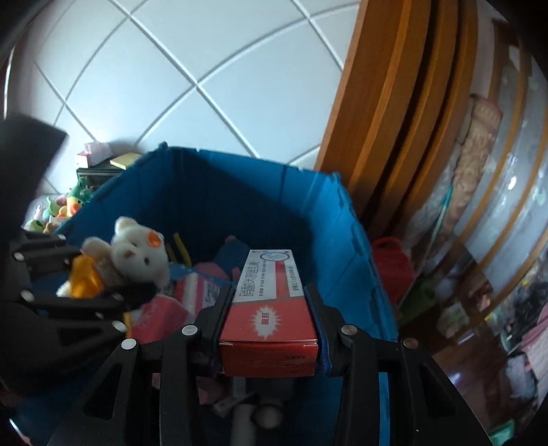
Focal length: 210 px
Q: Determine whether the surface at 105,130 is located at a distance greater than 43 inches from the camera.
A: no
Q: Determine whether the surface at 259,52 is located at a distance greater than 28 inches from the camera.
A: no
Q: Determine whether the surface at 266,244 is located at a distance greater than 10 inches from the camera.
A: yes
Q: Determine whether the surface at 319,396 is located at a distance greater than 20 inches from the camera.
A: no
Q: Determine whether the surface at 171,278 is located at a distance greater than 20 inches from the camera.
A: no
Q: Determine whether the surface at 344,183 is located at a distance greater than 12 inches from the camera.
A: yes
